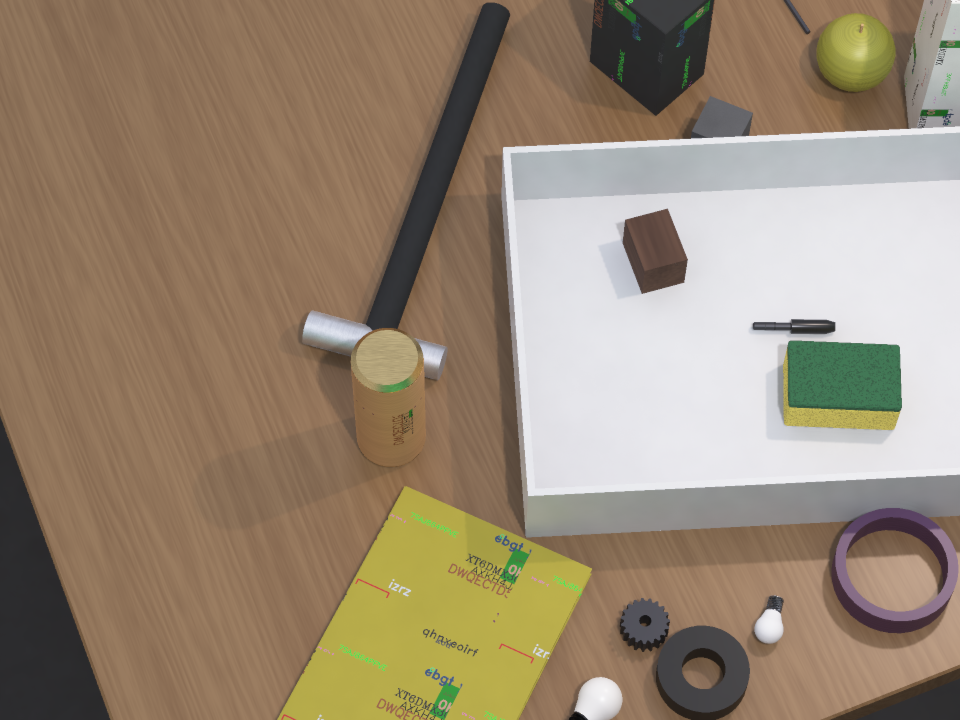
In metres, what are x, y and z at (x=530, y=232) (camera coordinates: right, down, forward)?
(0.040, -0.102, 2.127)

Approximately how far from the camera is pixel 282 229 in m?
2.130

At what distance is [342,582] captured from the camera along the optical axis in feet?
6.525

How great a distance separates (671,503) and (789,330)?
0.668 feet

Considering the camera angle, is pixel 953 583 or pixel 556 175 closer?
pixel 953 583

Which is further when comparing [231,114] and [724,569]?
[231,114]

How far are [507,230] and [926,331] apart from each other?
1.112 feet

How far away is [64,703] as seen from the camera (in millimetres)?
2588

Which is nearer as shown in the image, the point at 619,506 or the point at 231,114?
the point at 619,506

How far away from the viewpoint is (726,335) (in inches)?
82.07

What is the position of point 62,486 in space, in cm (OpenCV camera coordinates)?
(-31.8, 9.6, 202.4)

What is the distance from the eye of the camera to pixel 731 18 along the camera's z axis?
222.7 centimetres

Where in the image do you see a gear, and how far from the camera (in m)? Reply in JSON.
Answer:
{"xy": [641, 632], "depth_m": 1.954}

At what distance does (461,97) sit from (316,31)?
0.148 meters

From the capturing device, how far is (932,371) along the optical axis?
2.071 meters

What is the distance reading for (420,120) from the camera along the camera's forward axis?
7.147 feet

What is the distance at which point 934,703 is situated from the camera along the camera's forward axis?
259.4cm

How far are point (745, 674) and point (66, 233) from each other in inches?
25.51
